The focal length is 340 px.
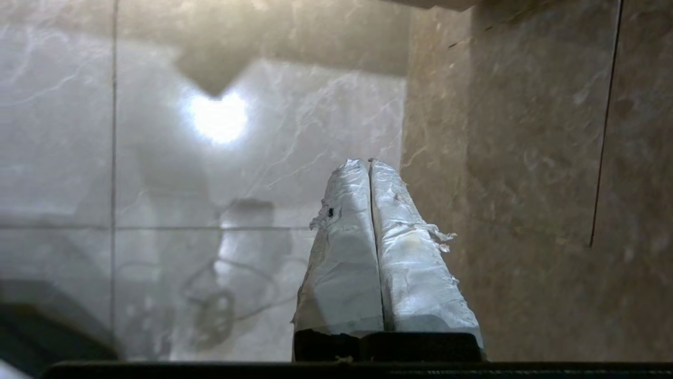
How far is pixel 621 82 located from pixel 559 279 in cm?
21.9

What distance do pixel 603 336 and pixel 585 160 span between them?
182 mm

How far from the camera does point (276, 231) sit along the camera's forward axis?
698 mm

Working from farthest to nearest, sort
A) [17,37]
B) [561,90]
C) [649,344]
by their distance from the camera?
1. [17,37]
2. [561,90]
3. [649,344]

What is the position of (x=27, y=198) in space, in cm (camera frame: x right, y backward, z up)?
(-52.0, -56.3, -1.2)

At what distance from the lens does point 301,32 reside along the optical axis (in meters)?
0.680

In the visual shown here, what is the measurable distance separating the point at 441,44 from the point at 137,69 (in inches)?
21.82

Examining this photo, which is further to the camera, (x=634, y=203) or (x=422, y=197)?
(x=422, y=197)

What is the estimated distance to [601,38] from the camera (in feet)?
1.160

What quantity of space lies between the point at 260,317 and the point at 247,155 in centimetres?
33.5

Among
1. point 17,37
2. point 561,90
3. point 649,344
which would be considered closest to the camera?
point 649,344

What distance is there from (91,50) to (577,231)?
30.20 inches

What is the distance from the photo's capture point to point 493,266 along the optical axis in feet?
1.601

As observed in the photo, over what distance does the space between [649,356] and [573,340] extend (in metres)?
0.070

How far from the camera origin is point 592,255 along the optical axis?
357mm

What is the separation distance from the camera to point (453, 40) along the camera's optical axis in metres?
0.609

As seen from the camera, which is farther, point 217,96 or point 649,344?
point 217,96

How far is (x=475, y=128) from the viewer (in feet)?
1.775

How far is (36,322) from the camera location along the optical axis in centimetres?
58.3

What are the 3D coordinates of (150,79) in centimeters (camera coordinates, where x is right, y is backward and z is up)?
(-33.6, -60.4, 19.9)

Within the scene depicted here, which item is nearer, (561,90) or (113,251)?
(561,90)

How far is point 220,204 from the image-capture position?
0.659m

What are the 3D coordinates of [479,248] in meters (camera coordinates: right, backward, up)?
(0.214, -0.518, -0.088)
